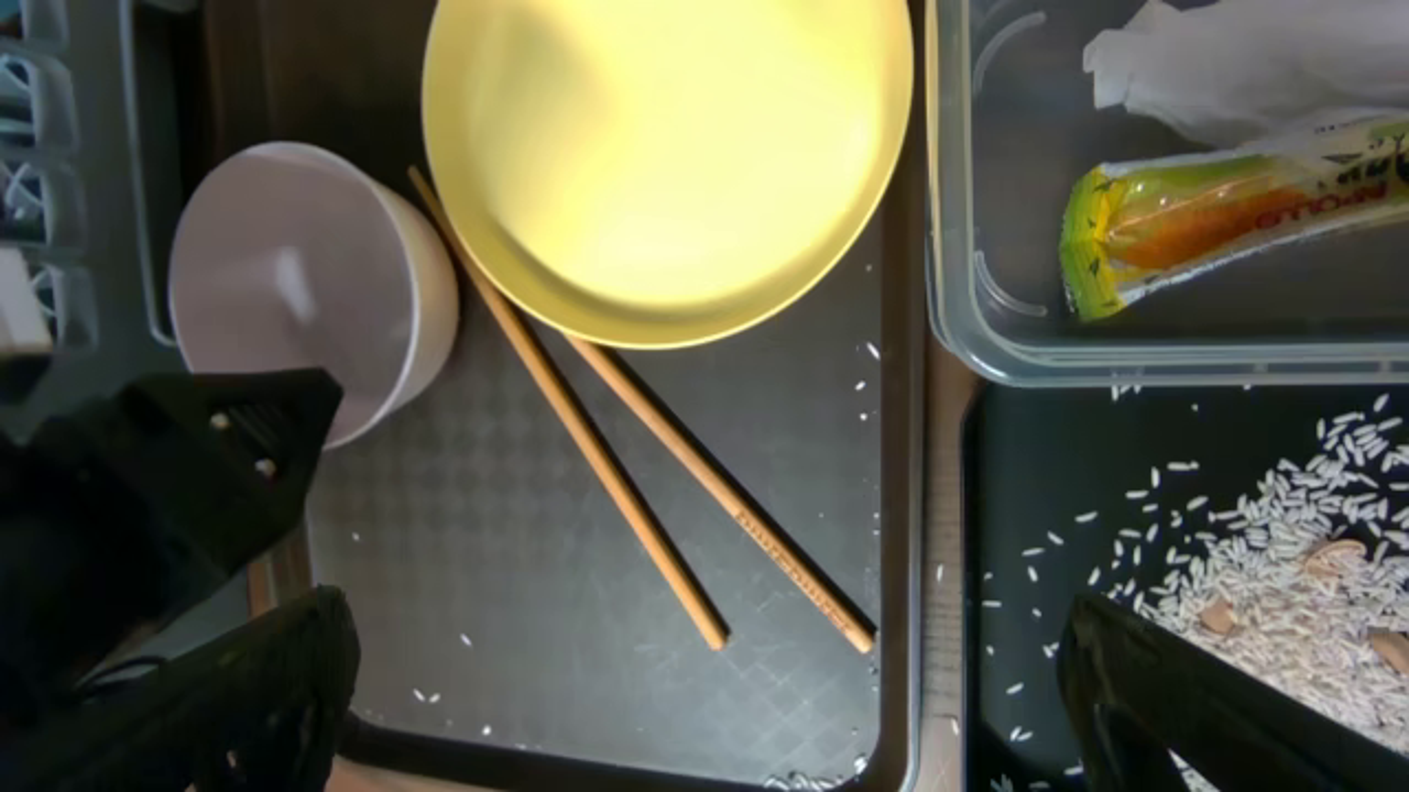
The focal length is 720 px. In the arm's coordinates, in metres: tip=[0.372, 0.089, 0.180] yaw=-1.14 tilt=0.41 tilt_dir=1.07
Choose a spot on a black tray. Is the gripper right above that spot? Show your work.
Black tray: at (784, 705)
Going straight down, the gripper lands at: (823, 437)
Gap right in the picture ≈ -0.012 m
Gap up in the picture ≈ -0.113 m
Picture right, in the arm's axes = (cos(yaw), sin(yaw)) = (cos(-1.14), sin(-1.14)) = (0.418, -0.909)
Picture up, in the arm's axes = (-sin(yaw), cos(yaw)) = (0.909, 0.418)
Move = gap right * picture right + gap up * picture up = -0.012 * (0.418, -0.909) + (-0.113) * (0.909, 0.418) = (-0.108, -0.036) m
Target = tip + move = (0.372, 0.089) + (-0.108, -0.036) = (0.264, 0.053) m
Length of the move = sqrt((-0.108)^2 + (-0.036)^2) = 0.114 m
Lined up (within 0.02 m)? 0.114 >= 0.02, so no
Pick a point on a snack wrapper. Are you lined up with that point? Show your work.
Snack wrapper: at (1172, 216)
Going straight down, the gripper lands at: (823, 437)
Gap right in the picture ≈ 0.107 m
Gap up in the picture ≈ 0.077 m
Picture right, in the arm's axes = (cos(yaw), sin(yaw)) = (cos(-1.14), sin(-1.14)) = (0.418, -0.909)
Picture up, in the arm's axes = (-sin(yaw), cos(yaw)) = (0.909, 0.418)
Move = gap right * picture right + gap up * picture up = 0.107 * (0.418, -0.909) + 0.077 * (0.909, 0.418) = (0.115, -0.065) m
Target = tip + move = (0.372, 0.089) + (0.115, -0.065) = (0.487, 0.024) m
Length of the move = sqrt(0.115^2 + (-0.065)^2) = 0.132 m
Lined up (within 0.02 m)? 0.132 >= 0.02, so no
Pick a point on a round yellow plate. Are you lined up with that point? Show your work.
Round yellow plate: at (663, 133)
Going straight down, the gripper lands at: (823, 437)
Gap right in the picture ≈ -0.063 m
Gap up in the picture ≈ 0.116 m
Picture right, in the arm's axes = (cos(yaw), sin(yaw)) = (cos(-1.14), sin(-1.14)) = (0.418, -0.909)
Picture up, in the arm's axes = (-sin(yaw), cos(yaw)) = (0.909, 0.418)
Move = gap right * picture right + gap up * picture up = -0.063 * (0.418, -0.909) + 0.116 * (0.909, 0.418) = (0.079, 0.106) m
Target = tip + move = (0.372, 0.089) + (0.079, 0.106) = (0.451, 0.195) m
Length of the move = sqrt(0.079^2 + 0.106^2) = 0.132 m
Lined up (within 0.02 m)? 0.132 >= 0.02, so no
